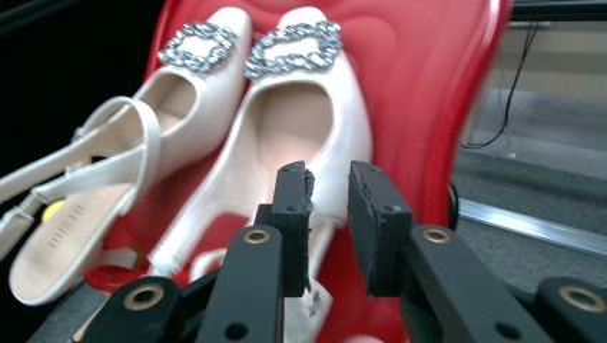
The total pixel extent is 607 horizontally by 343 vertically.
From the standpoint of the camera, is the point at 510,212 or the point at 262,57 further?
the point at 510,212

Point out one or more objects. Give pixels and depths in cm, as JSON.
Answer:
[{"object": "placed white slingback shoes", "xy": [287, 129], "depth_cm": 20.8}]

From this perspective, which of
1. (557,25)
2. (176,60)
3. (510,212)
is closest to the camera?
(176,60)

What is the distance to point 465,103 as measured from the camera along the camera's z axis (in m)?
0.166

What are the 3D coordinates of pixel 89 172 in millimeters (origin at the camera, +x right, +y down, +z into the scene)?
(-119, 1, 172)

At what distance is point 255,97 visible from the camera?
0.205 m

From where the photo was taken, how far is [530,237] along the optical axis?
116.5cm

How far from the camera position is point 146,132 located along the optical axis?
0.182m

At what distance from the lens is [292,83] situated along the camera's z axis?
20.0cm

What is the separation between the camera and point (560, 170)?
4.390 feet

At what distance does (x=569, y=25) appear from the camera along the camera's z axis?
3.347 feet

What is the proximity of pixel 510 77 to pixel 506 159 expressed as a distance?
0.402 m

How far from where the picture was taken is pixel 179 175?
24.7 centimetres

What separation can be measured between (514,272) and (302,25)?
4.093 feet

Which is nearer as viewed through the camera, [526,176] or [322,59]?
[322,59]

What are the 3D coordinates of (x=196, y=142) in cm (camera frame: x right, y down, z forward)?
(-7.2, -2.0, 21.1)

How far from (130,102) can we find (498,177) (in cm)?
153.8

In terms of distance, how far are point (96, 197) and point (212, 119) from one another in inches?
3.53
